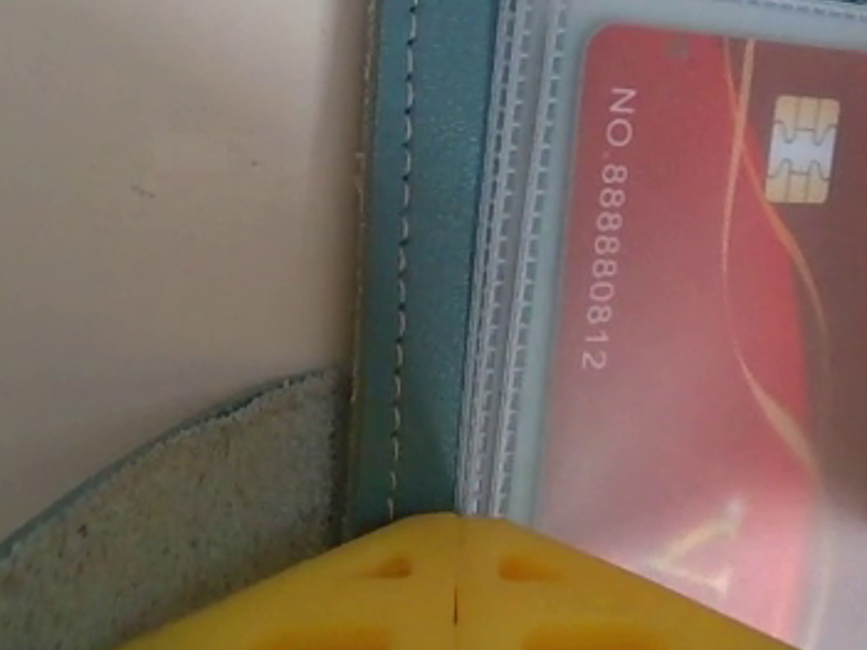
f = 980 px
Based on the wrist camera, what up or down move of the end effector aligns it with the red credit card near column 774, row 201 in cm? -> up 3.0 centimeters
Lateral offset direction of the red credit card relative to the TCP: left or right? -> right
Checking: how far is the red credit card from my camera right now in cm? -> about 9.7 centimeters
